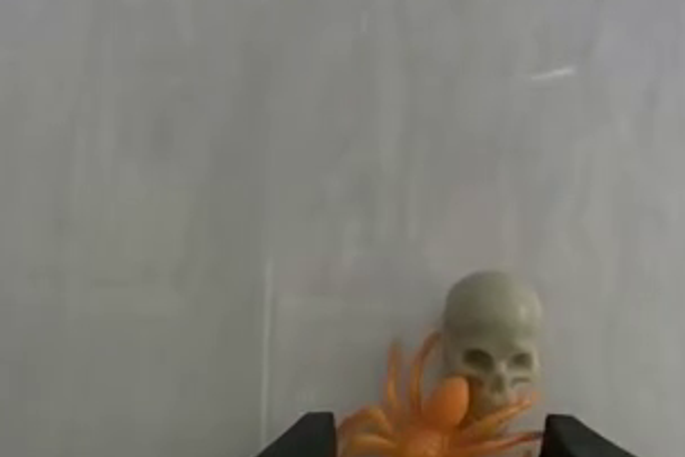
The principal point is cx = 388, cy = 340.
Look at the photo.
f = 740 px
where is the orange spider relative to the camera? answer as x, y, z in cm, using x right, y down, z forward.
Answer:
(0.7, 1.5, 11.2)
x, y, z in cm of the small grey skull relative to the camera (x right, y down, z forward)?
Answer:
(1.7, 0.0, 11.6)
